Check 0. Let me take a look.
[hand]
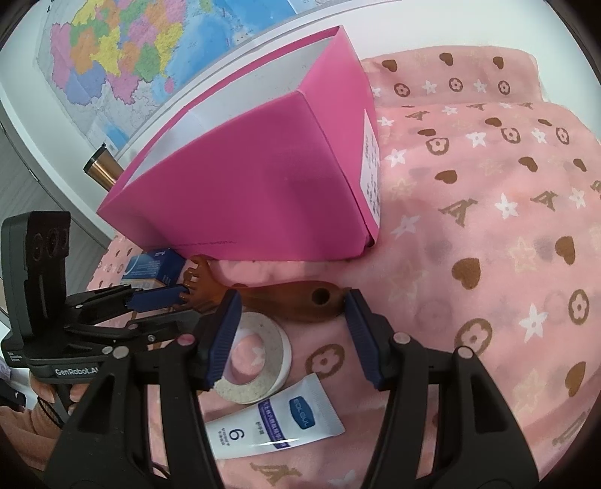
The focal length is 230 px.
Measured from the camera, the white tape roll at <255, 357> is 128 millimetres away.
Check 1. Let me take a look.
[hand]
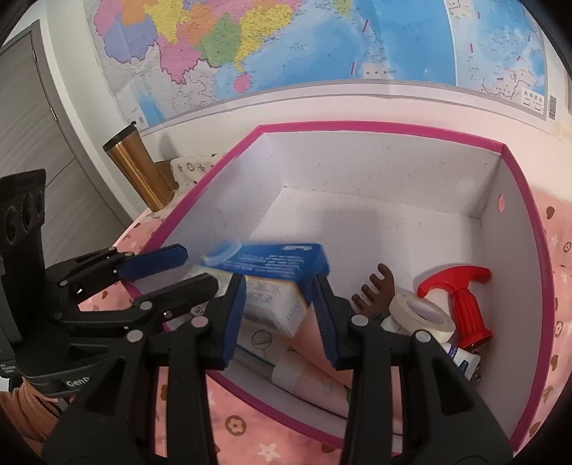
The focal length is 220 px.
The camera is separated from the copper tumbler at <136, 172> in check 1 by 371 millimetres.
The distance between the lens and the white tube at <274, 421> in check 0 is 86 millimetres.
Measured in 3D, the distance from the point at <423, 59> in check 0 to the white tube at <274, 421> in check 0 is 366 millimetres.
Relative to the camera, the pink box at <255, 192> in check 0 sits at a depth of 107 millimetres.
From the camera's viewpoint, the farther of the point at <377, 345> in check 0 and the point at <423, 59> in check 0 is the point at <423, 59> in check 0.
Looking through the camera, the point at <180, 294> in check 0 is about 180 millimetres away.
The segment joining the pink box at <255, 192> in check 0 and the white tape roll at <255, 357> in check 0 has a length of 98 millimetres.
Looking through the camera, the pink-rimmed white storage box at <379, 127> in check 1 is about 188 millimetres away.
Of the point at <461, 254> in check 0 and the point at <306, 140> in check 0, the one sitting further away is the point at <461, 254> in check 0.
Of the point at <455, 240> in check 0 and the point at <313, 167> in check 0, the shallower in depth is the point at <313, 167> in check 0.
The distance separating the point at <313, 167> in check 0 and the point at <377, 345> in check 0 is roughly 71 millimetres.
